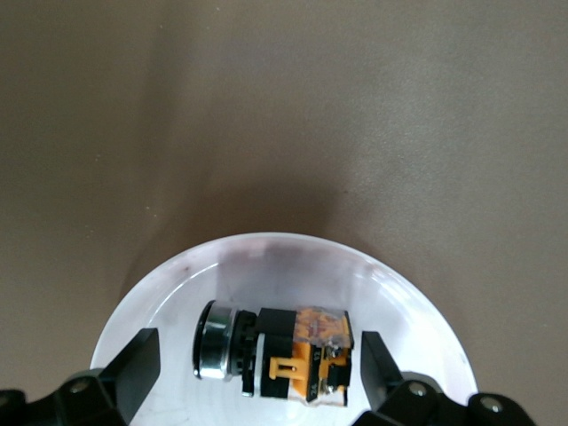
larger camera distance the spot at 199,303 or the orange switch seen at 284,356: The spot at 199,303.
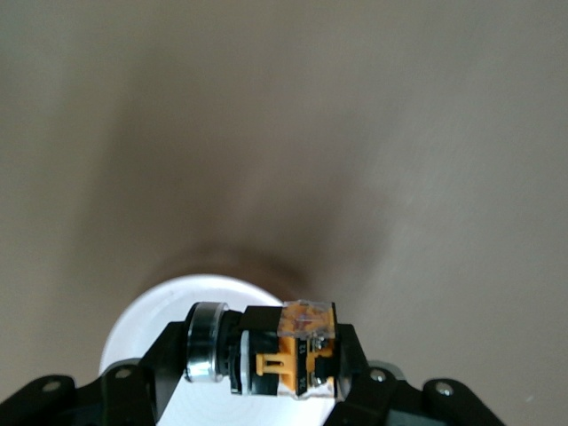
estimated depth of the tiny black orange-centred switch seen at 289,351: 0.14 metres.
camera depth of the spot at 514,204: 0.24 metres.
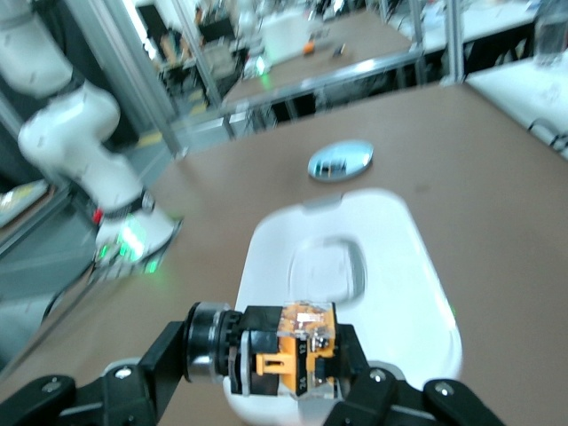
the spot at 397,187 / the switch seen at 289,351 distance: 0.72 metres.
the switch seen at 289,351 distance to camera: 0.14 metres.
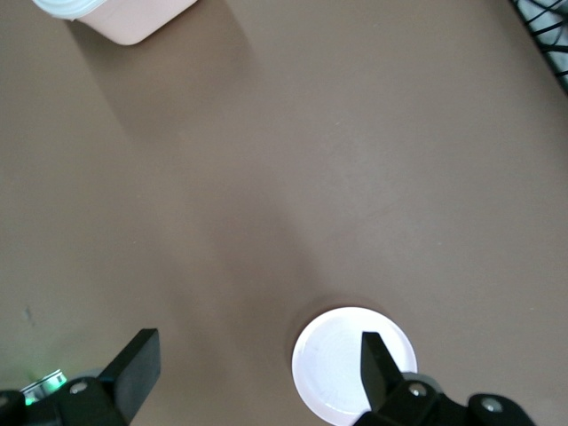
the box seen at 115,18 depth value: 0.49 metres.
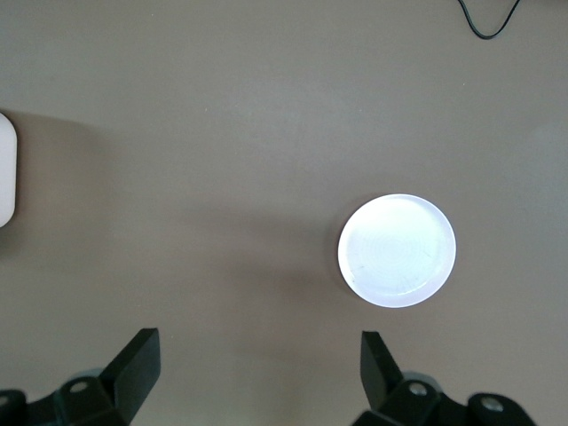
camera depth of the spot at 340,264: 0.56 metres.
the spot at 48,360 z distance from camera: 0.62 metres.
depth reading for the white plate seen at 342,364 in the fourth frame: 0.53 metres.
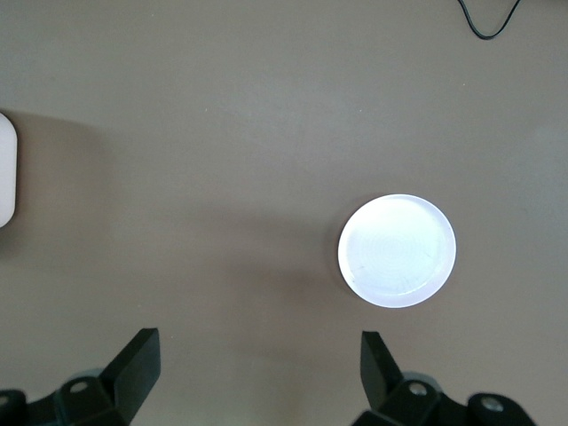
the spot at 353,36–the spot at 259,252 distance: 0.37 metres.
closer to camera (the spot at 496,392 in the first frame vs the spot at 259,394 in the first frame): The spot at 259,394 in the first frame.
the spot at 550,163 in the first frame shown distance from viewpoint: 0.15 metres.
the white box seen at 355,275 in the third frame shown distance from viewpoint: 0.39 metres.
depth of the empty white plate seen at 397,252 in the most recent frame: 0.56 metres.
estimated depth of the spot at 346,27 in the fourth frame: 0.54 metres.
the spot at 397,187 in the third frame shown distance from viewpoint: 0.80 metres.
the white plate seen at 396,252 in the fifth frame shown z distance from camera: 0.56 metres.
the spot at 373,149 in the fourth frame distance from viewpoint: 0.53 metres.
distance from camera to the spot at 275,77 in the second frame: 0.26 metres.
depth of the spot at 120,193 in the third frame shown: 0.81 metres.
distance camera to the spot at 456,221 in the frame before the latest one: 0.55 metres.
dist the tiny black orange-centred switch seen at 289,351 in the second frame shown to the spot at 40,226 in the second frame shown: 0.28 metres.
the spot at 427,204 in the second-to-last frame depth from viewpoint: 0.53 metres.
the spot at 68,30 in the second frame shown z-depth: 0.29 metres.
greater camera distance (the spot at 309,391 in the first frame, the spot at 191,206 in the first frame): The spot at 191,206 in the first frame.
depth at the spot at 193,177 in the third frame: 1.25 metres.
